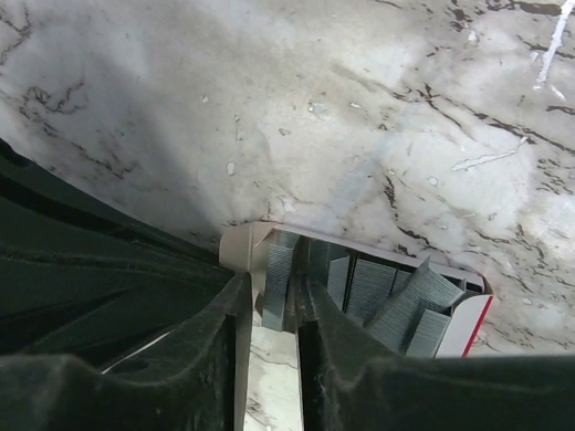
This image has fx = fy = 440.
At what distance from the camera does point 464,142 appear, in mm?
Around 117 mm.
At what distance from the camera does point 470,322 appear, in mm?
Around 137 mm.
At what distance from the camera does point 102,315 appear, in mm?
Around 129 mm.
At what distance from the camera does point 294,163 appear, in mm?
Around 137 mm.
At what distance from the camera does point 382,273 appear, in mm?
Around 142 mm.
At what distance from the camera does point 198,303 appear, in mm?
Around 147 mm.
